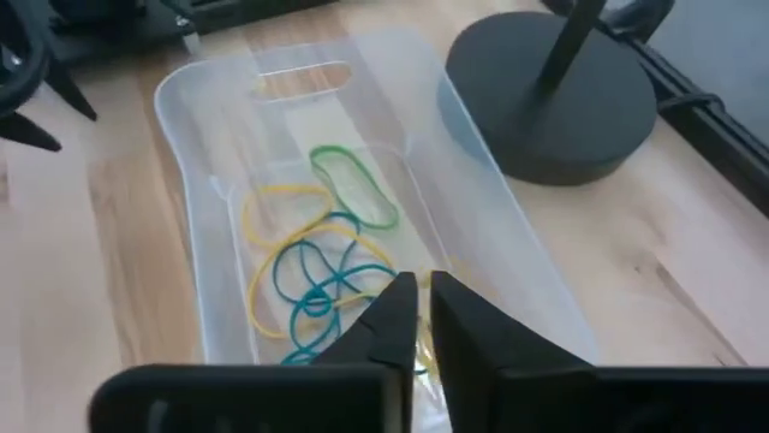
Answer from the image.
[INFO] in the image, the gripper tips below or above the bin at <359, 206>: below
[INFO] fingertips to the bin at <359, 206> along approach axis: 14cm
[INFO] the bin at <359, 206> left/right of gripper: left
